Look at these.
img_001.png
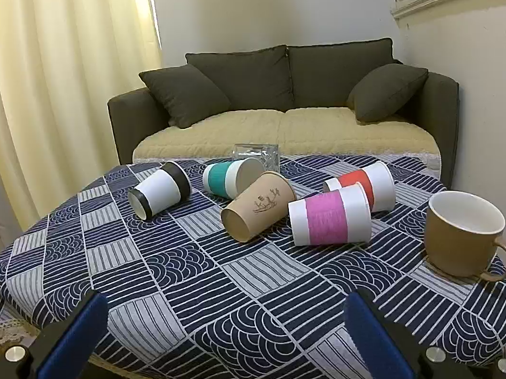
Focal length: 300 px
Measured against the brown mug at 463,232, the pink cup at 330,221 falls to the left in the image.
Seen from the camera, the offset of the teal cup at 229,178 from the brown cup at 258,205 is 3 centimeters left, 4 centimeters up and 9 centimeters forward.
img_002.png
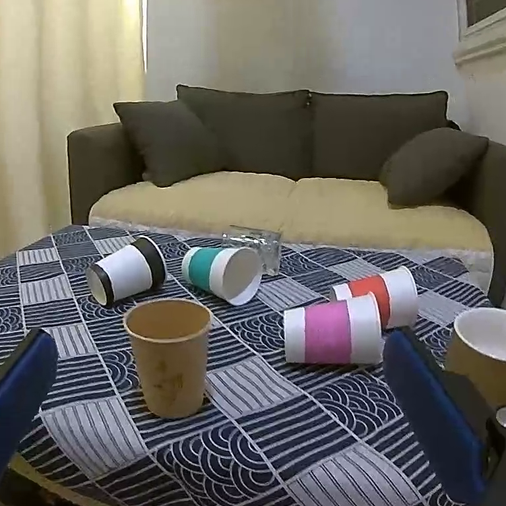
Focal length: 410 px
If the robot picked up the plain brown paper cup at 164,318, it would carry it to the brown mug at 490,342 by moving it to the right in the frame.
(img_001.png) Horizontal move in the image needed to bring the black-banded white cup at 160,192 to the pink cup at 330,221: right.
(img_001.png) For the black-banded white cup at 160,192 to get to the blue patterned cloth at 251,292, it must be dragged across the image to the right.
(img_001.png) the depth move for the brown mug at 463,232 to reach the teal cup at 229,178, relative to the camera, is farther
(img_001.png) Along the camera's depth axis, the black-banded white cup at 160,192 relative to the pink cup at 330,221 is farther.
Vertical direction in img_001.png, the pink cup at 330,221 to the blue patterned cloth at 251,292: down.
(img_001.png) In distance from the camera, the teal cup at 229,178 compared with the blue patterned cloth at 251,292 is farther.
